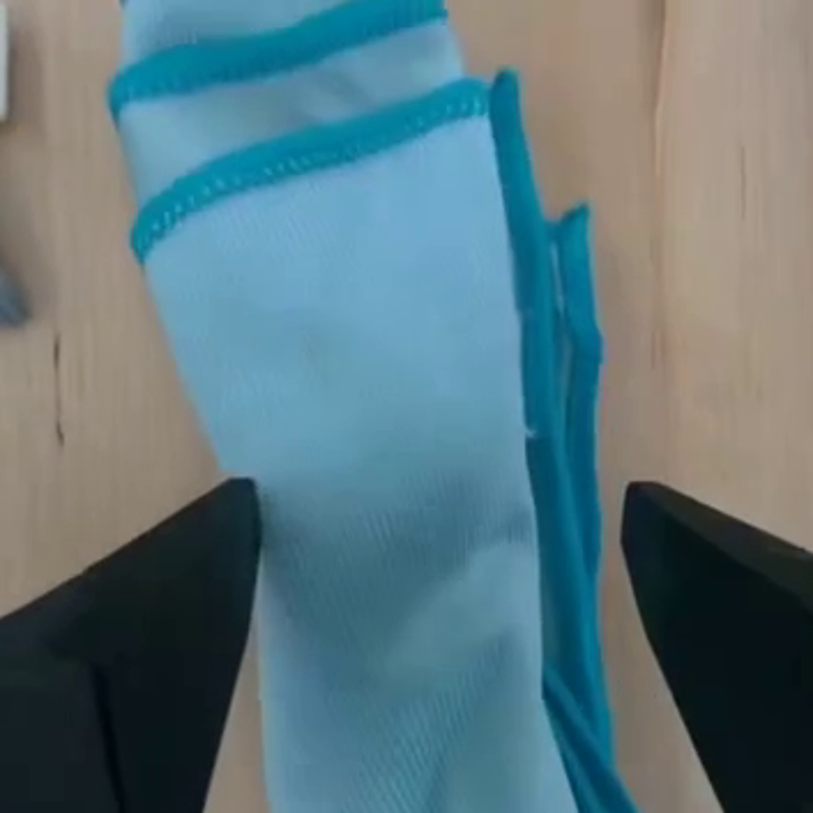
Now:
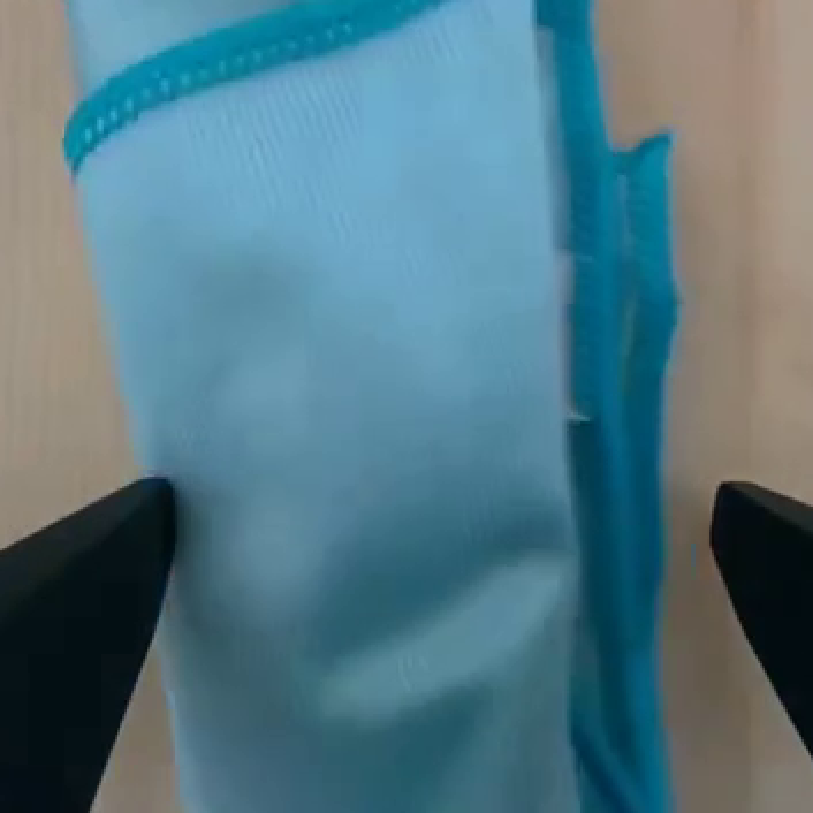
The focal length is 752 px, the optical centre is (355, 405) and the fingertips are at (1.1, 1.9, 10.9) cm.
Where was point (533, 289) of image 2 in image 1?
[500, 338]
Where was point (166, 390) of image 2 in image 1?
[234, 420]
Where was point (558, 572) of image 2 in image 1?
[522, 560]
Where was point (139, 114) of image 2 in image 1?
[199, 206]
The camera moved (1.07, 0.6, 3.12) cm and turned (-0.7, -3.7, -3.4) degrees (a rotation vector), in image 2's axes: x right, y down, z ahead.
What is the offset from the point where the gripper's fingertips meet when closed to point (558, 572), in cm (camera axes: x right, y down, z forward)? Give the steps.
In image 1: (522, 560)
Lens distortion: small
Corrected for the turn = (522, 560) rotated by (0.7, 3.7, 3.4) degrees = (564, 564)
Disparity in y = 564 - 572 = -8 px, too small to triangulate
Depth ≈ 10.0 cm
Right of the camera = (x - centre x) * depth / focal length = (558 - 355) * 10.0 / 752 = 2.7 cm
Down from the camera = (y - centre y) * depth / focal length = (572 - 405) * 10.0 / 752 = 2.2 cm
From the fingertips = (right, down, depth) - fingertips = (2.7, 2.2, 10.0) - (1.1, 1.9, 10.9) = (1.6, 0.3, -0.9) cm
Between the fingers? yes
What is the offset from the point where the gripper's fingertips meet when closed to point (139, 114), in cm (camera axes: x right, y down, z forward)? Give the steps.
In image 1: (199, 206)
Lens distortion: small
Corrected for the turn = (199, 206) rotated by (0.7, 3.7, 3.4) degrees = (261, 191)
Disparity in x = 261 - 139 = 122 px
Pixels from centre = 261 - 355 = -94 px
Depth = (focal length * move right - pixels from centre * move ahead) / disparity = (752 * 1.07 - (-94) * 3.12) / 122 = (804.64 - (-293.28)) / 122 = 1097.92 / 122 = 9.0 cm
Right of the camera = (x - centre x) * depth / focal length = (139 - 355) * 9.0 / 752 = -2.6 cm
Down from the camera = (y - centre y) * depth / focal length = (114 - 405) * 9.0 / 752 = -3.5 cm
From the fingertips = (right, down, depth) - fingertips = (-2.6, -3.5, 9.0) - (1.1, 1.9, 10.9) = (-3.7, -5.4, -1.9) cm
Between the fingers? no
